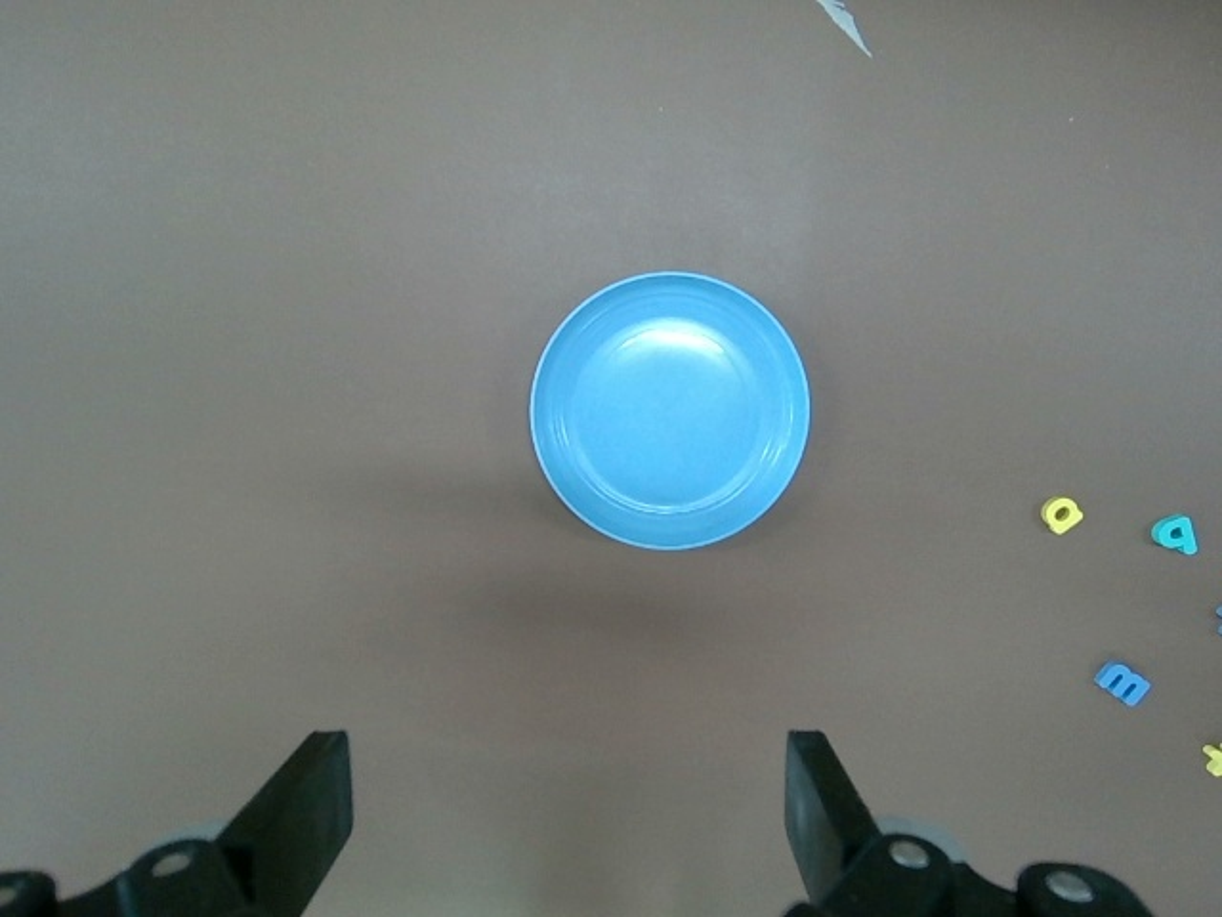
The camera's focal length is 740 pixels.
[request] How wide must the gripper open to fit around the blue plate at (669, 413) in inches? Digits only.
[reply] 7.8
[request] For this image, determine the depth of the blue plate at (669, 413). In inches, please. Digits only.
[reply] 21.2
